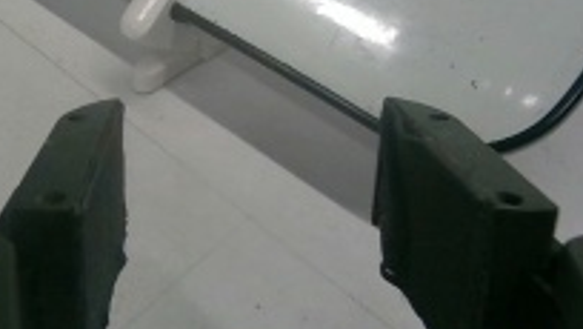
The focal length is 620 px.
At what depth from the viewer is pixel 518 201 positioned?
3.07 inches

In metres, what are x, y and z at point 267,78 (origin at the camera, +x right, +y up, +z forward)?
(-0.009, 0.030, 0.218)

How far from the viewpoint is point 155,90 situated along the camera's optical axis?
0.685 ft

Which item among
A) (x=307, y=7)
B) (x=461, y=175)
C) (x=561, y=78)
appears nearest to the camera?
(x=461, y=175)

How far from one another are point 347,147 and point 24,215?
141 millimetres

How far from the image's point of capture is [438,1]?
0.539 ft

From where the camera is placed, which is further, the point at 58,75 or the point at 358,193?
the point at 58,75

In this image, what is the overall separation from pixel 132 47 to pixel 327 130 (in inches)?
3.11

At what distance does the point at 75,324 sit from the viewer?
0.240 ft

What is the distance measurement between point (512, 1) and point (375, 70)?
3.6 cm

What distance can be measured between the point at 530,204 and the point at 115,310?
114 mm

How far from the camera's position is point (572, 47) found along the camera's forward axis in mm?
153

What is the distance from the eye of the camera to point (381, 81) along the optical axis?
16.7cm

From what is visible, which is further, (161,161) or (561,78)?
(161,161)

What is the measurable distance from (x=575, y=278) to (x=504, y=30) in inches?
3.93

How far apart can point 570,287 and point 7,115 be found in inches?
6.98

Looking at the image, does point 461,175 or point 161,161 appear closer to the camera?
point 461,175

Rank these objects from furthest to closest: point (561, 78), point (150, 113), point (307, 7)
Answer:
point (150, 113) → point (307, 7) → point (561, 78)

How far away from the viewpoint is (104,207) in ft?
0.268

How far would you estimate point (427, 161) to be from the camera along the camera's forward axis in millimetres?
89

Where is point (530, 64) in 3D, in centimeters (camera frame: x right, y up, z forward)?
(5.6, 2.4, 15.6)

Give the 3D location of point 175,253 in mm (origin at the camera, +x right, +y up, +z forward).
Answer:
(-32, -24, 170)

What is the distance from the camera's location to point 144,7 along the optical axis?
186mm
